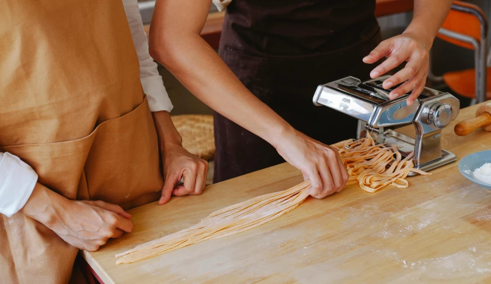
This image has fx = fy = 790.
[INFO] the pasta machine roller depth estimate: 114 centimeters
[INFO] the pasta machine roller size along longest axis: 23 centimeters
